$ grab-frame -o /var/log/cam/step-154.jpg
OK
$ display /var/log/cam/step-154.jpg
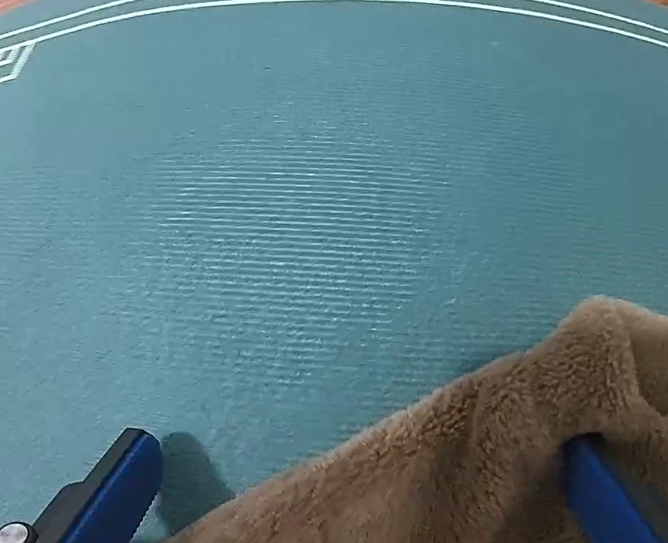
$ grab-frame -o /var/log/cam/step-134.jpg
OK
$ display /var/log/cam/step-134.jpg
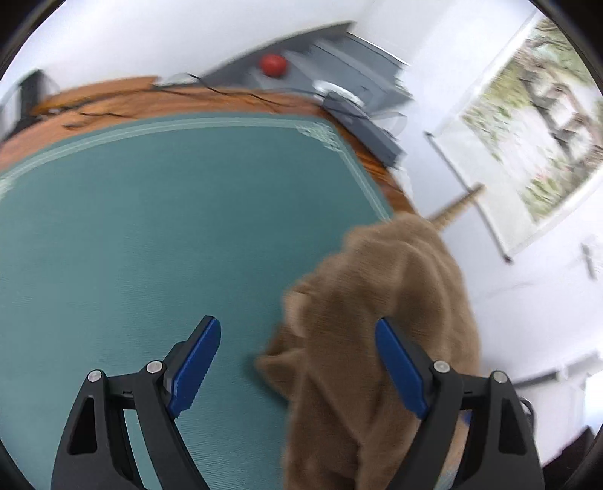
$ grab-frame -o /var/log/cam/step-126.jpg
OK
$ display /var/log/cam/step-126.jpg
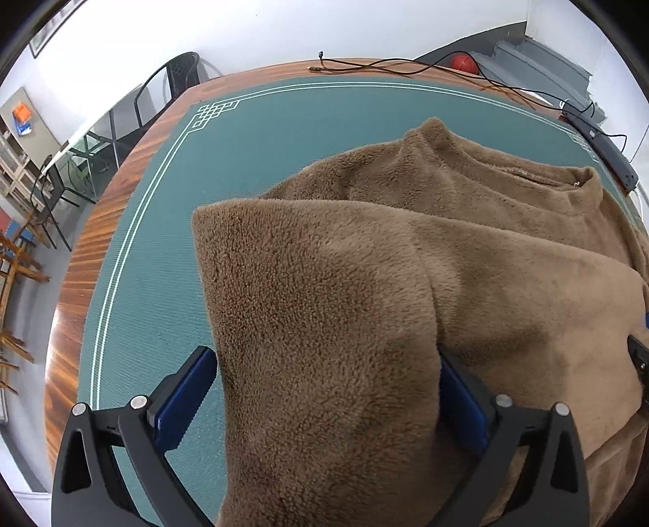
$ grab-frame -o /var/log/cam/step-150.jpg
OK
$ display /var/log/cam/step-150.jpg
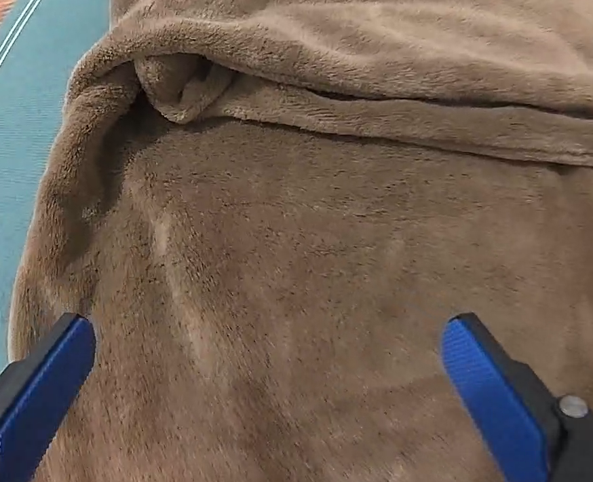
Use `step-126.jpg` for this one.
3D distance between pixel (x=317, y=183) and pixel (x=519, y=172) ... 6.8 inches
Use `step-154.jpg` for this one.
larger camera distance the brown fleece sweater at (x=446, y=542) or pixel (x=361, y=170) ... Pixel (x=361, y=170)
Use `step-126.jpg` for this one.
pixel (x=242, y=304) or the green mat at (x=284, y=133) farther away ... The green mat at (x=284, y=133)
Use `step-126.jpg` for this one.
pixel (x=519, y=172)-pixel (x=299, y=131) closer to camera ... Pixel (x=519, y=172)
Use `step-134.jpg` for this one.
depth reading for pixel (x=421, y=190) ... 47.3 inches
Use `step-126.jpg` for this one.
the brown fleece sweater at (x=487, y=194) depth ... 5.4 inches
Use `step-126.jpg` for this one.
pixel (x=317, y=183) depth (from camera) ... 5.9 inches
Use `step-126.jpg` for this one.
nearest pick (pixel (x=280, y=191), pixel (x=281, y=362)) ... Pixel (x=281, y=362)
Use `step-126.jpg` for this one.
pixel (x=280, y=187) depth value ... 6.1 inches
